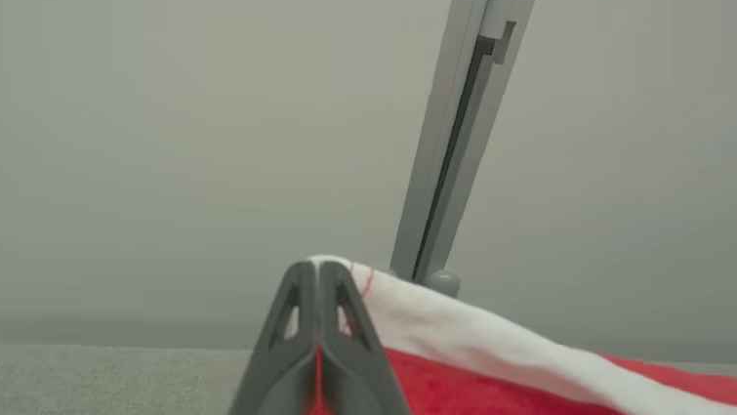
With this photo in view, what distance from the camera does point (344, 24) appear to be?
1.325 feet

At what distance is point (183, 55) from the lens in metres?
0.400

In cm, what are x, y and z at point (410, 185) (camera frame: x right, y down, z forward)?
(4.0, -2.2, 48.8)

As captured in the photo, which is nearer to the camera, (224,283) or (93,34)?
(93,34)

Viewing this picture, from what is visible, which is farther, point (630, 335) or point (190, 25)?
point (630, 335)

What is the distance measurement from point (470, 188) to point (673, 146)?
0.651 feet

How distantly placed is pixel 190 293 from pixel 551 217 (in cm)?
40.5

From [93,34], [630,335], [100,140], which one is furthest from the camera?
[630,335]

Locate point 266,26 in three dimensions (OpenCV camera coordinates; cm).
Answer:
(-8.4, -14.8, 39.7)

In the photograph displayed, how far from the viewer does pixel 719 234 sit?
1.820ft

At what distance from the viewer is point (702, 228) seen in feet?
1.800

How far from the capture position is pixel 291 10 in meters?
0.394

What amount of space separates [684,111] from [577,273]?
0.652ft

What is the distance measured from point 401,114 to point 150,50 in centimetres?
22.4

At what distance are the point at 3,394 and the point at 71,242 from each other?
316 mm

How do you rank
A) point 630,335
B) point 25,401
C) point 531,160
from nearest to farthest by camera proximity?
point 25,401, point 531,160, point 630,335

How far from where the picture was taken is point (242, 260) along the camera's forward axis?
509 mm

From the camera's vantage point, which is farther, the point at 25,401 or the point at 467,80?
the point at 467,80

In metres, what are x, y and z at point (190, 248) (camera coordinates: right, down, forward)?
(-0.191, 0.044, 0.496)

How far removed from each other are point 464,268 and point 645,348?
29.2 cm

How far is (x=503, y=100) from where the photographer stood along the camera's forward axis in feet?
1.500

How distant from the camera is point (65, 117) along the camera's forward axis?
414 mm

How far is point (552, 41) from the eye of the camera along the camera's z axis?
1.423 feet
